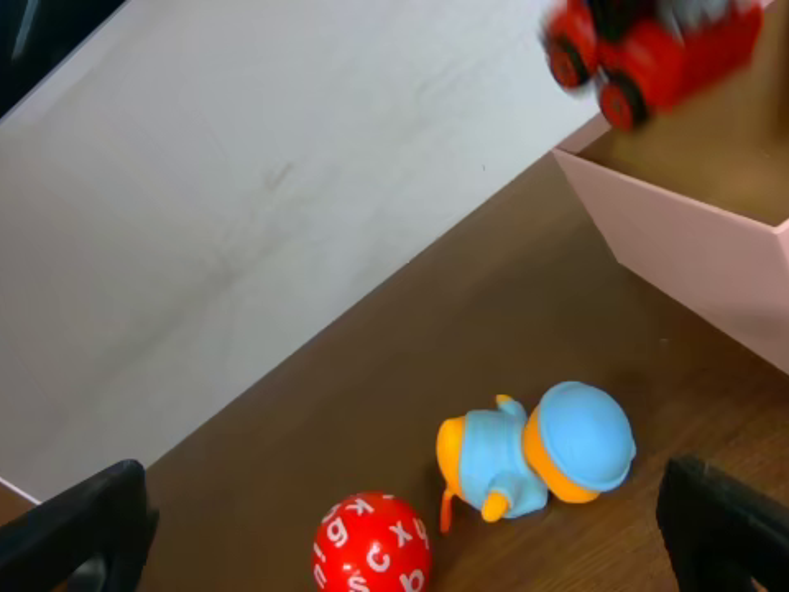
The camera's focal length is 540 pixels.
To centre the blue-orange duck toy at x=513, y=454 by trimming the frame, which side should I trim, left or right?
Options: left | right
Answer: left
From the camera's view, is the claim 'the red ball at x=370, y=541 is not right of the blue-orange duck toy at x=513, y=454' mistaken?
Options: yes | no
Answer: no
